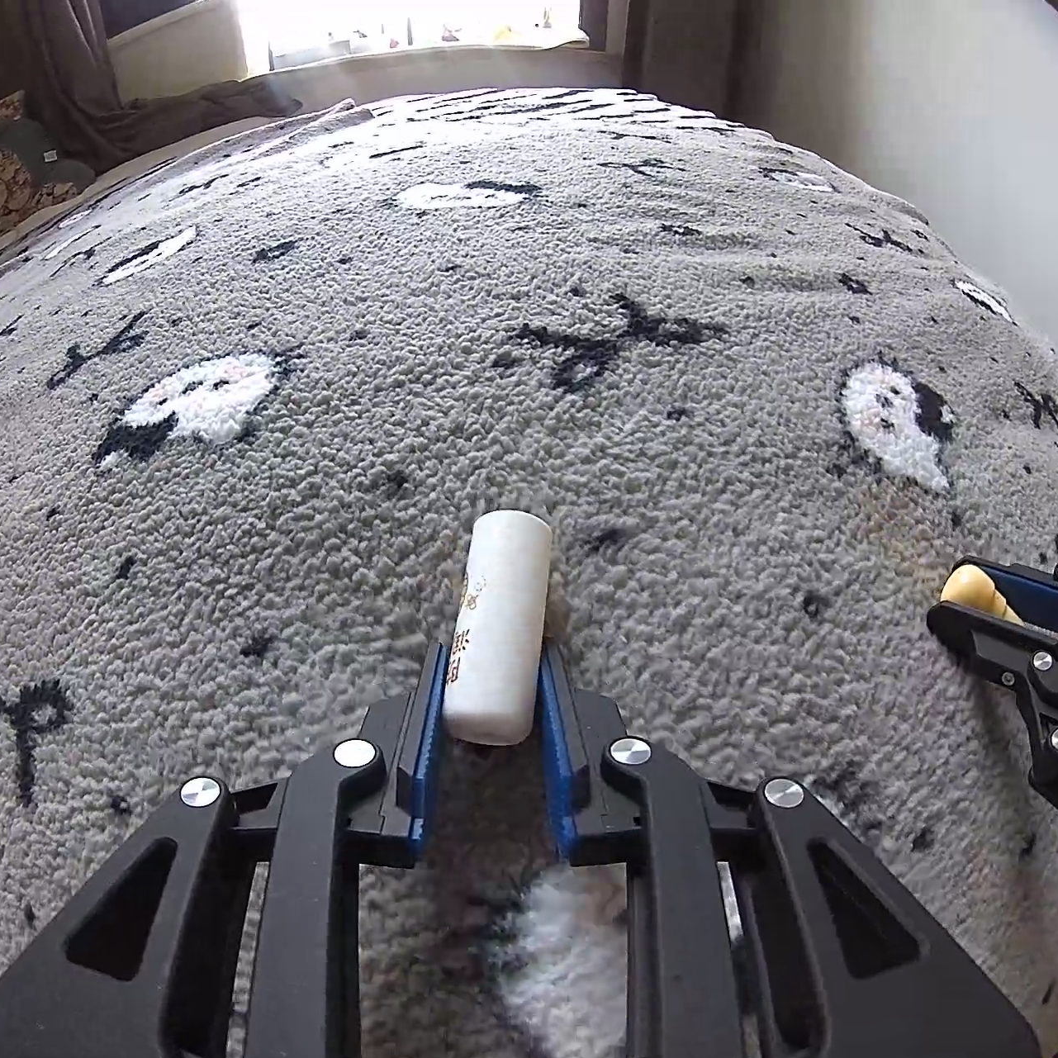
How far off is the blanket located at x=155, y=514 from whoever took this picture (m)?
0.152
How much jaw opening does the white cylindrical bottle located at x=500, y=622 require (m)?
0.019
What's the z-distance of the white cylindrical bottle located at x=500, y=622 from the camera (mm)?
108
